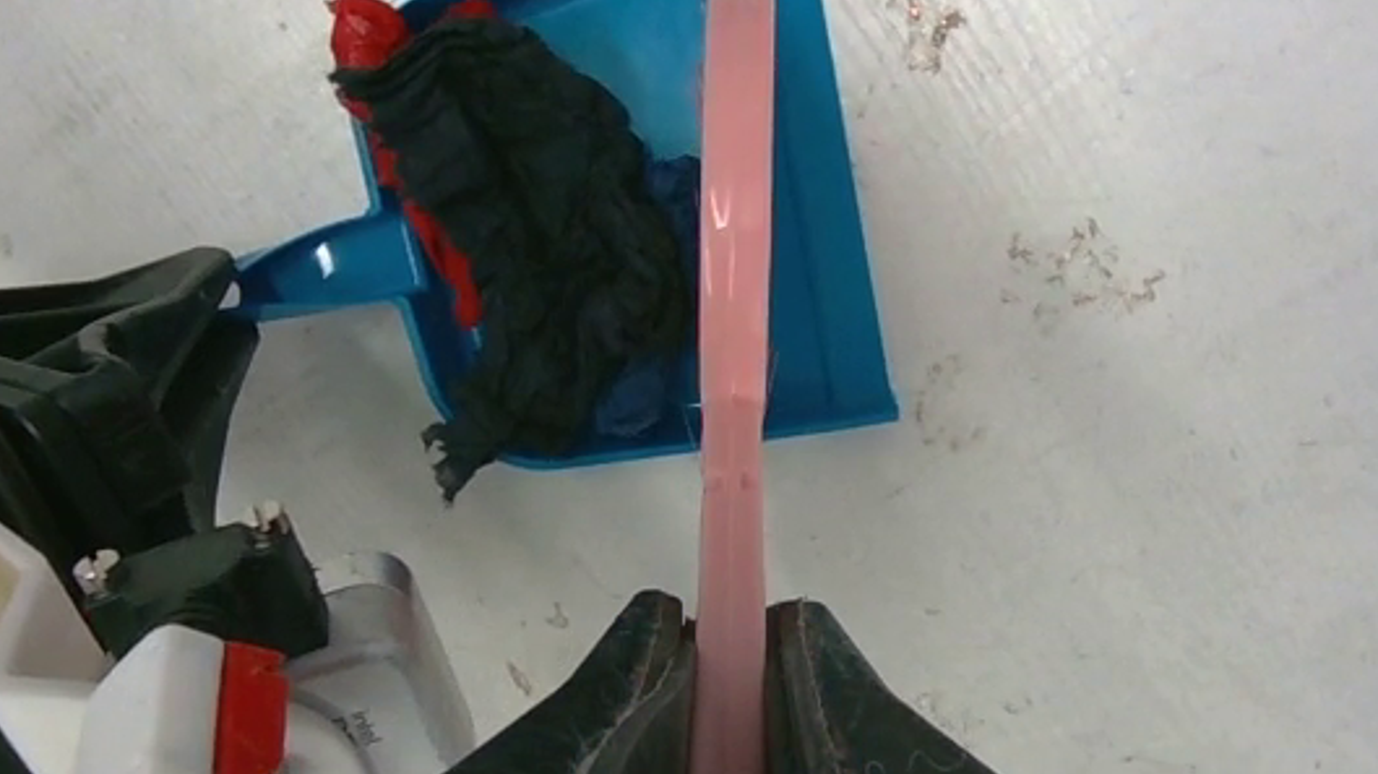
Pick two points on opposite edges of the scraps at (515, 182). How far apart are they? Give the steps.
Physical size ≈ 10.0 cm
Endpoints: (471, 16), (583, 439)
Size in pixels = √((583 - 471)² + (439 - 16)²) = 438 px
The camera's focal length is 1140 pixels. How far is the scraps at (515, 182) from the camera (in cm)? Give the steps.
Depth = focal length × physical size / size in pixels = 1140 × 10.0 / 438 = 26.0 cm
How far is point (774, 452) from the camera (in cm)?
30.3
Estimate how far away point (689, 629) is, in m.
0.124
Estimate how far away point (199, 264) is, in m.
0.258
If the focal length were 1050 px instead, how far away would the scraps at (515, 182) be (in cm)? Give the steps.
Depth = focal length × physical size / size in pixels = 1050 × 10.0 / 438 = 24.0 cm
